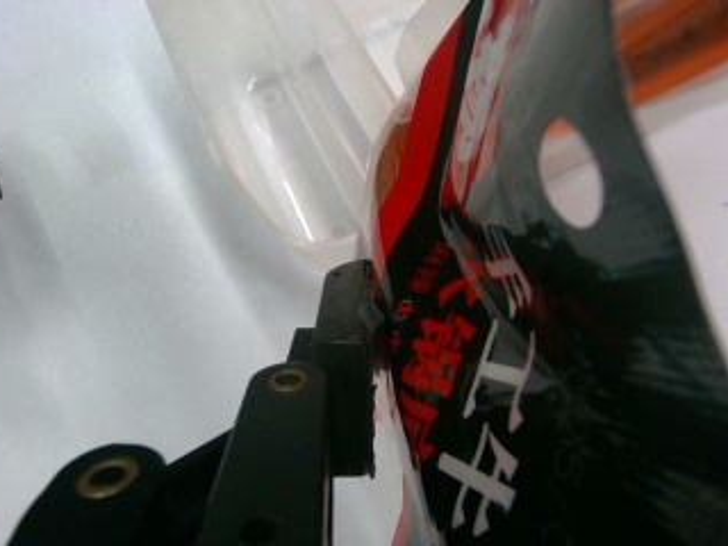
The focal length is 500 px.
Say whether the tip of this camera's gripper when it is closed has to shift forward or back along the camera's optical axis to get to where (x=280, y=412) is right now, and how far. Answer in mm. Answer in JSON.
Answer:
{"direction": "back", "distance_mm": 46}

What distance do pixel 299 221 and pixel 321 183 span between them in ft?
0.075

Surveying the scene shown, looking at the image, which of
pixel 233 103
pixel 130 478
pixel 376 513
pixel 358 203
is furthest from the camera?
pixel 233 103

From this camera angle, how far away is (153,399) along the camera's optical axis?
214 mm

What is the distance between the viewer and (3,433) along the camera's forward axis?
8.41 inches

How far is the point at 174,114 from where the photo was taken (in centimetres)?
26.5

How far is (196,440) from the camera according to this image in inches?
8.13

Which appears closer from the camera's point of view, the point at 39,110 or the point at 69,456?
the point at 69,456

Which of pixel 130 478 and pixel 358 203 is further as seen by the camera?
pixel 358 203

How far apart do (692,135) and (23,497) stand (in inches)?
13.38

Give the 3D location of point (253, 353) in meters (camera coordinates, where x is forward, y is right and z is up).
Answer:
(0.217, -0.048, -0.035)

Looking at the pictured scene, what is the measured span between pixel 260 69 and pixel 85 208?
116 mm

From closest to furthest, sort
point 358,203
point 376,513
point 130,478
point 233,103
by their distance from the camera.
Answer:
point 130,478 → point 376,513 → point 358,203 → point 233,103

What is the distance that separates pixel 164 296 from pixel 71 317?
0.044m

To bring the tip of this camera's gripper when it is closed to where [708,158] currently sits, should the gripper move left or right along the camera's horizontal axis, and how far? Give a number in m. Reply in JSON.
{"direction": "right", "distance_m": 0.153}

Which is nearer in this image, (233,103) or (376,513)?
(376,513)

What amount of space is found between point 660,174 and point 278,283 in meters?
0.186

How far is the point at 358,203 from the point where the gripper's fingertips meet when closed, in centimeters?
13.2

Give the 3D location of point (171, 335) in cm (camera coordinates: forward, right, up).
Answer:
(22.3, -8.6, -2.8)

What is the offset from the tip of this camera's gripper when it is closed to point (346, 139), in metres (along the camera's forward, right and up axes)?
(0.138, -0.020, 0.074)

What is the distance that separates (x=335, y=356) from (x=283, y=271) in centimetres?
15.2

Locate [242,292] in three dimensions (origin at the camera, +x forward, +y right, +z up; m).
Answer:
(0.227, -0.055, -0.009)

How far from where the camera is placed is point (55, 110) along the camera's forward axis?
0.273 metres

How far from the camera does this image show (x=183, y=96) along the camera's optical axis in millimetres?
269

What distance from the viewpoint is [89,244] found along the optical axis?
0.242 meters

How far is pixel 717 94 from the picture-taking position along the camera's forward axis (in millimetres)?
242

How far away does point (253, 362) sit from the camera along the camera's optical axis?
0.216 metres
